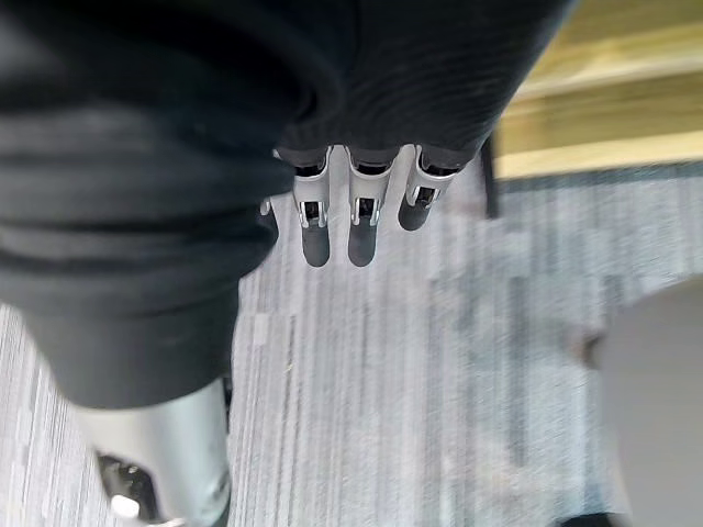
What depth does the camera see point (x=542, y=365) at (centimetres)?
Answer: About 49.3cm
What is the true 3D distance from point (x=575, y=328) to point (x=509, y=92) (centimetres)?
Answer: About 52.9cm
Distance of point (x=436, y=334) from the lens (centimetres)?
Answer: About 56.3cm
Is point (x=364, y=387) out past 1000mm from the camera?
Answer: No
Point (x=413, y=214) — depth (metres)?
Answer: About 0.158m
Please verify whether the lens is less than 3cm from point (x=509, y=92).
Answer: No
